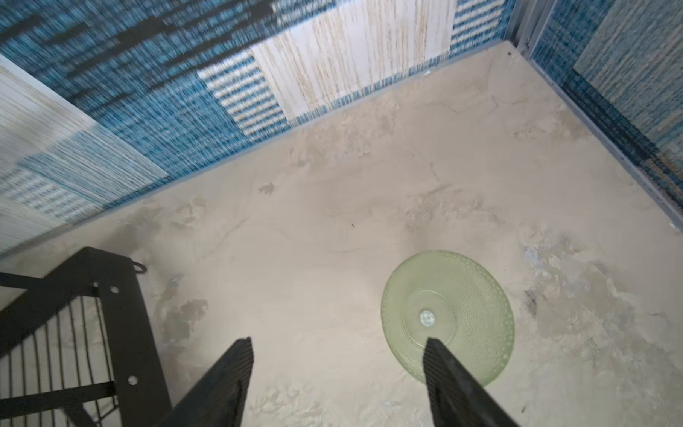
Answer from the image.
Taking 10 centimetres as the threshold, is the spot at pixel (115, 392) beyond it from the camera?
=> yes
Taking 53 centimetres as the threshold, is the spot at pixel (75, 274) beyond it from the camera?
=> no
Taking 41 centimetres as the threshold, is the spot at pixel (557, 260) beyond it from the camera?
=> no
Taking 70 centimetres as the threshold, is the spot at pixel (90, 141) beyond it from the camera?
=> no
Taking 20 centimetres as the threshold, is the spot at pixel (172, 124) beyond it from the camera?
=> yes
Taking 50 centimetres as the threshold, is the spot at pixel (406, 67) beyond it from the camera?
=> no
